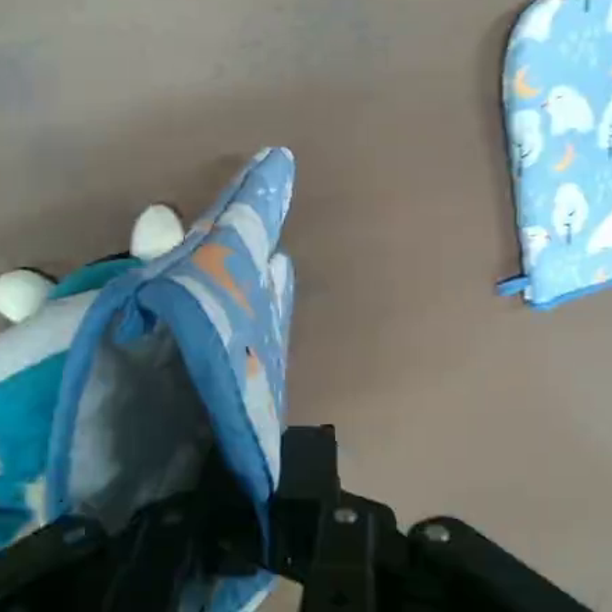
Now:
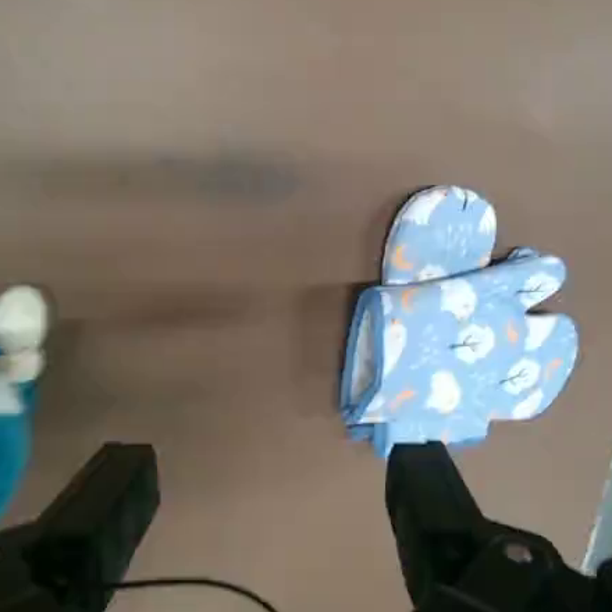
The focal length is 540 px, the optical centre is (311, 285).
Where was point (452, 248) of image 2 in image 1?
[580, 59]
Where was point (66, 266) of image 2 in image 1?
[187, 177]
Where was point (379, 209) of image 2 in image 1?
[489, 33]
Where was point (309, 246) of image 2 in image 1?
[421, 98]
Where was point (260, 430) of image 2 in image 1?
[409, 305]
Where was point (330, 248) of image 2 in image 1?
[443, 94]
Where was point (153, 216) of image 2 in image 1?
[257, 103]
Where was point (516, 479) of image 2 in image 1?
out of view
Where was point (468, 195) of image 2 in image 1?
out of view
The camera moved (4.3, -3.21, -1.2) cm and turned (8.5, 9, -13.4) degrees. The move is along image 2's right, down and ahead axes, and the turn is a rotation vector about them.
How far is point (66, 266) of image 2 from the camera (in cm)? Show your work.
In image 1: (187, 177)
Lens distortion: small
With the camera's turn undone = (187, 177) rotated by (-8.5, -9, 13.4) degrees = (119, 219)
Parallax in x = 119 − 66 = 53 px
Pixels from centre = 119 − 311 = -192 px
Depth = (focal length × move right − pixels from centre × move ahead) ÷ parallax = (540 × 4.3 − (-192) × (-1.2)) ÷ 53 = (2322 − 230.4) ÷ 53 = 2091.6 ÷ 53 = 39.5 cm
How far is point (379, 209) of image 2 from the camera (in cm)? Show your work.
In image 1: (489, 33)
Lens distortion: small
With the camera's turn undone = (489, 33) rotated by (-8.5, -9, 13.4) degrees = (432, 166)
Parallax in x = 432 − 379 = 53 px
Pixels from centre = 432 − 311 = 121 px
Depth = (focal length × move right − pixels from centre × move ahead) ÷ parallax = (540 × 4.3 − 121 × (-1.2)) ÷ 53 = (2322 − (-145.2)) ÷ 53 = 2467.2 ÷ 53 = 46.6 cm
